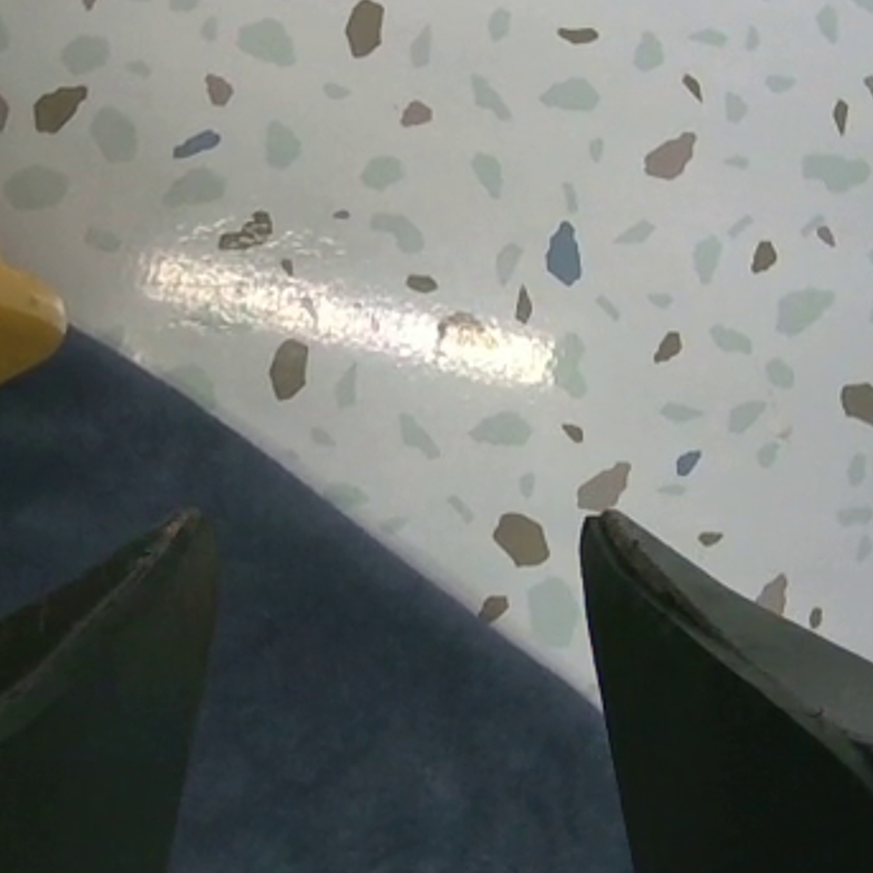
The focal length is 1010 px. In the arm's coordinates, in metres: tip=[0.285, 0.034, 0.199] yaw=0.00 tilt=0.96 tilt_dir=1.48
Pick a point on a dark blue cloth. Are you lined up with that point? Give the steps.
Dark blue cloth: pixel (398, 838)
Going straight down, the gripper lands at: (331, 506)
Gap right in the image ≈ 0.023 m
Gap up in the image ≈ -0.109 m
Image right, in the arm's axes = (cos(yaw), sin(yaw)) = (cos(0.00), sin(0.00)) = (1.000, 0.000)
Image up, in the arm's axes = (-sin(yaw), cos(yaw)) = (0.000, 1.000)
Move = gap right · image right + gap up · image up = 0.023 · (1.000, 0.000) + (-0.109) · (0.000, 1.000) = (0.023, -0.109) m
New position = tip + move = (0.285, 0.034) + (0.023, -0.109) = (0.308, -0.075) m
Distance to move = √(0.023² + (-0.109)²) = 0.111 m
Lined up (within 0.02 m)? 0.111 ≥ 0.02, so no
